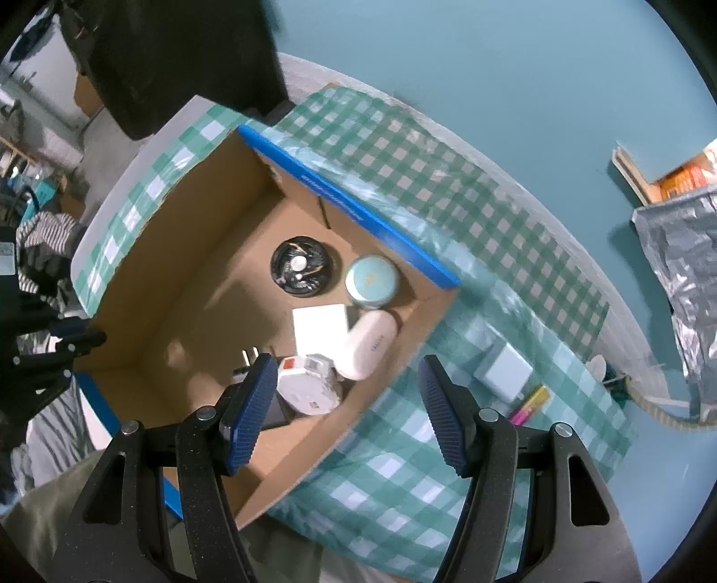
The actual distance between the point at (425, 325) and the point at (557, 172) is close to 589 mm.
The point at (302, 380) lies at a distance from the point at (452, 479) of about 216 mm.
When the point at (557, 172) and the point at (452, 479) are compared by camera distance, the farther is the point at (557, 172).
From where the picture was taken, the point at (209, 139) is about 319 mm away.
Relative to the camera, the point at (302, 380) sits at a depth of 223 mm.
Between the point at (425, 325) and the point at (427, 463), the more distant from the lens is the point at (427, 463).
